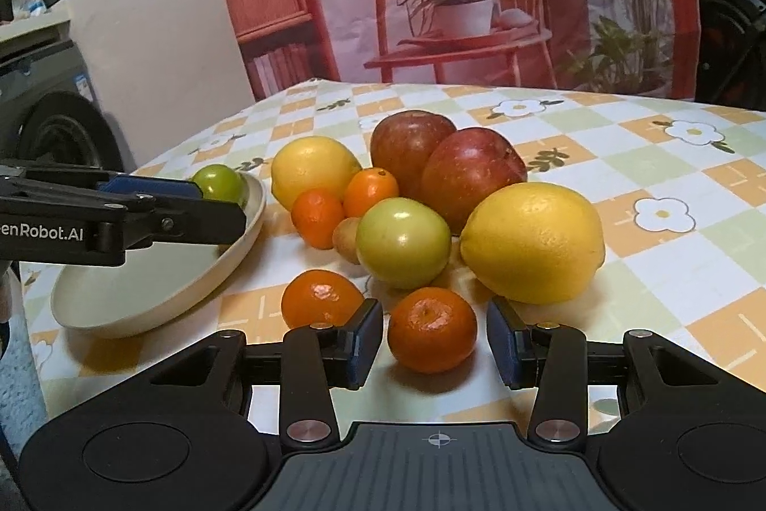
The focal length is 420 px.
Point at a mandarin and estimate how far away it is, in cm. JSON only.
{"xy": [432, 336], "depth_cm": 15.0}
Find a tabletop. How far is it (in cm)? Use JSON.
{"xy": [737, 208], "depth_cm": 21.8}
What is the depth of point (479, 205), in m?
0.192
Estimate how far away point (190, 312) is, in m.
0.225
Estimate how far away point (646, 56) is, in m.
1.026
